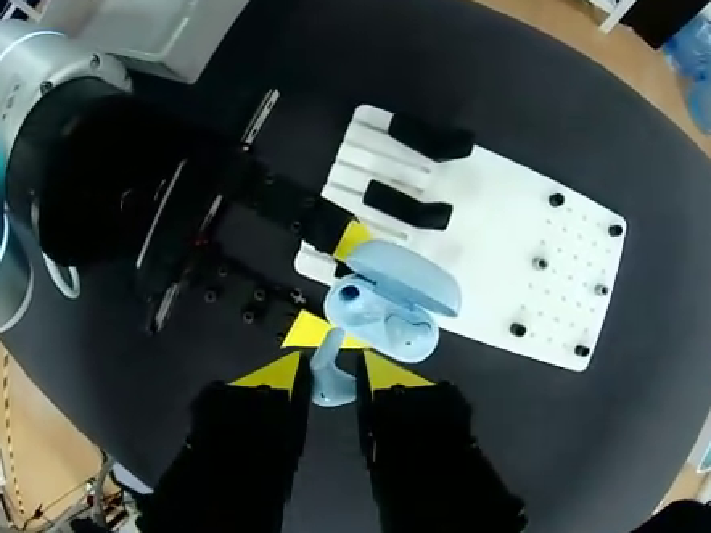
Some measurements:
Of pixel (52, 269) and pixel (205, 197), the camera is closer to pixel (205, 197).
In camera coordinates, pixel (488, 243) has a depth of 272 mm.
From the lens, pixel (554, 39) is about 275 mm away.
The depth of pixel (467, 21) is 279 mm.
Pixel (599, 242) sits 267 mm from the camera.
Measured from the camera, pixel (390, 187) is 253 mm away.
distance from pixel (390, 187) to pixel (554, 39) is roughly 282 mm
